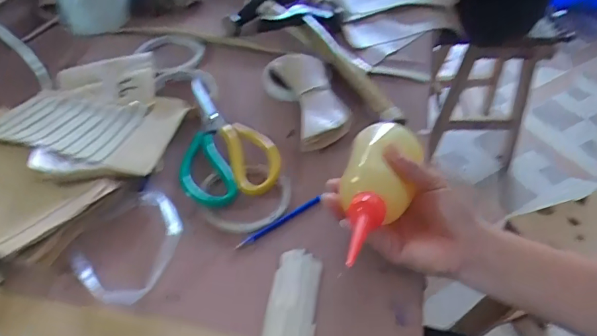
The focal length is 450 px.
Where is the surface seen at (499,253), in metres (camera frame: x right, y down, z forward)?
(0.166, 0.071, 0.370)

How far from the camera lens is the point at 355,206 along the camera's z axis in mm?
347

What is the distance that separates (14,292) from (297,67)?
0.38 meters

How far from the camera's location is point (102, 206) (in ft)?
1.44

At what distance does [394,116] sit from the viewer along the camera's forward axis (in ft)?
1.69

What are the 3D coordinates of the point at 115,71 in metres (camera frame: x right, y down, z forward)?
(-0.239, -0.127, 0.584)

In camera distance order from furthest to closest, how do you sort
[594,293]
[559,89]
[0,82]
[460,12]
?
1. [559,89]
2. [460,12]
3. [0,82]
4. [594,293]

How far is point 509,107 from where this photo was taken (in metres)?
1.46

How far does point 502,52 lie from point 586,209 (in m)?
0.44

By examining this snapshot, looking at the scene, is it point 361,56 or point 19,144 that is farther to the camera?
point 361,56

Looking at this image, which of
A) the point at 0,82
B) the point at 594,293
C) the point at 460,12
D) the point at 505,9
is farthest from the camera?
the point at 505,9

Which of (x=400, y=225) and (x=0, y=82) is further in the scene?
(x=0, y=82)

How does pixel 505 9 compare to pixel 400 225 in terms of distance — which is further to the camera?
pixel 505 9

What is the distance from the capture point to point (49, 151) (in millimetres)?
462

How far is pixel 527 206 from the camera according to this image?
131.2 cm

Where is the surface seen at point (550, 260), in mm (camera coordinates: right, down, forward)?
(209, 77, 371)

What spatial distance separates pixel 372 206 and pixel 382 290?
89 mm

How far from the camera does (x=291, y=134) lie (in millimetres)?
530

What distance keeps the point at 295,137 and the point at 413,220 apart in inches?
7.65

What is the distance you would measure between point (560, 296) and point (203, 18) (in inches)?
23.52

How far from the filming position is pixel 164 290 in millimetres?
385

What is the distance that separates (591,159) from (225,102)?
130.2 cm

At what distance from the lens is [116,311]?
375mm
